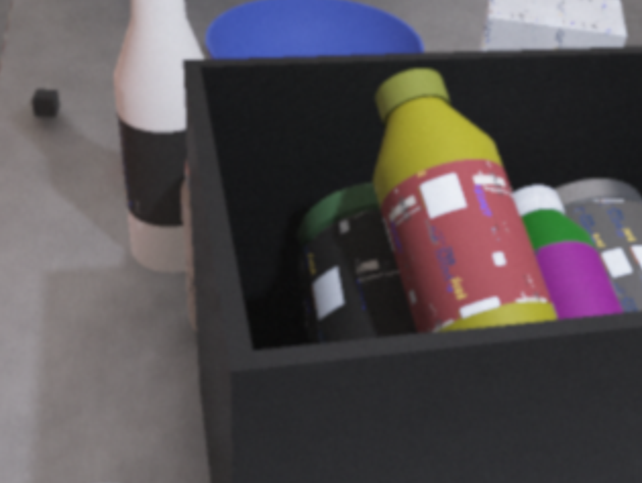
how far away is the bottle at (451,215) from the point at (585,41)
34.4cm

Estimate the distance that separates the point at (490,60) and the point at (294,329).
19.4cm

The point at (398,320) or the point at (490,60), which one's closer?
the point at (398,320)

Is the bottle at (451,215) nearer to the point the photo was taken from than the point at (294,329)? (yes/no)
yes

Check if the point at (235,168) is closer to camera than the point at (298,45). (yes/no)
yes

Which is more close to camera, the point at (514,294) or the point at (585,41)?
the point at (514,294)

